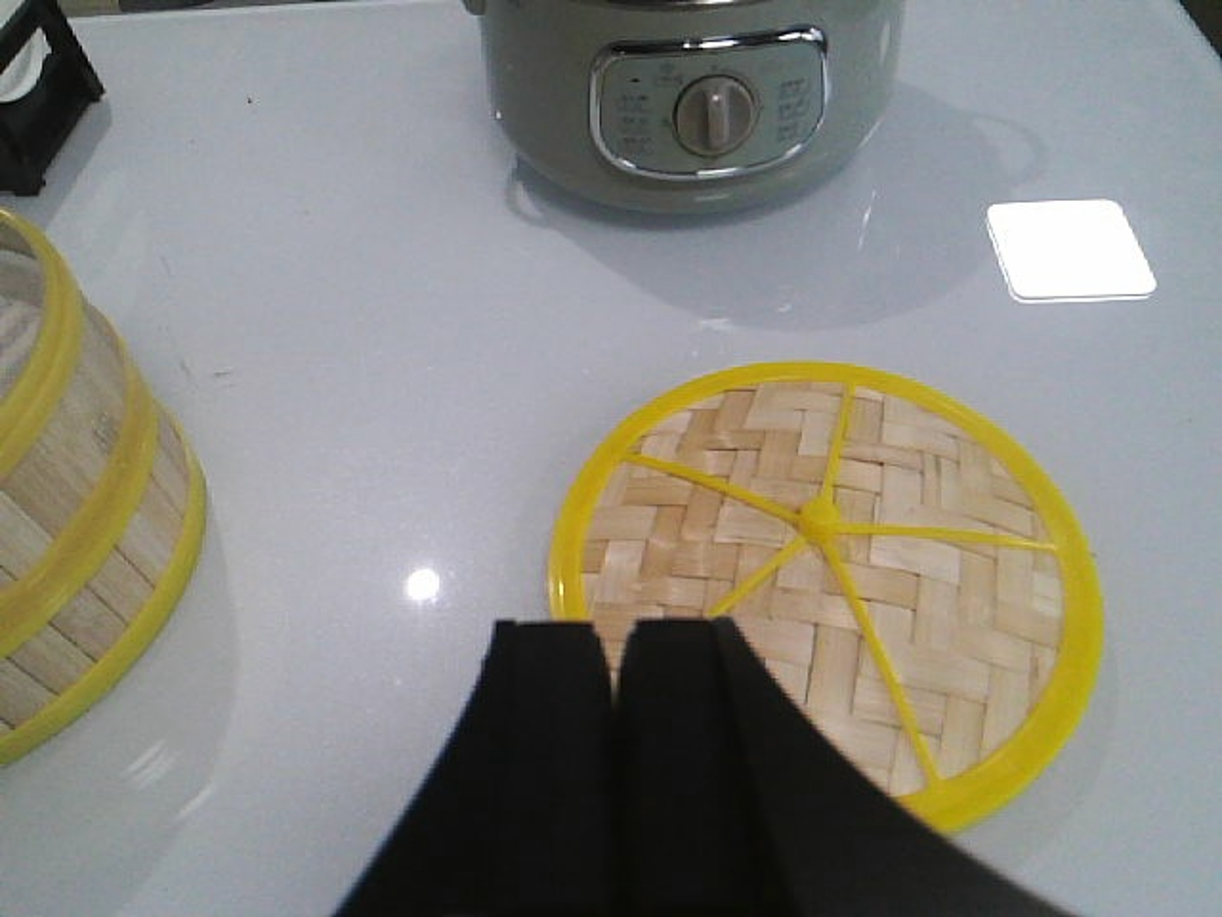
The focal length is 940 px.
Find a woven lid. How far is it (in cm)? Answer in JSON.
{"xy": [888, 549], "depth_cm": 36.8}
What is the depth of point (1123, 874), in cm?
32.7
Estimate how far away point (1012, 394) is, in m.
0.463
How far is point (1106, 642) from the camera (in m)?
0.380
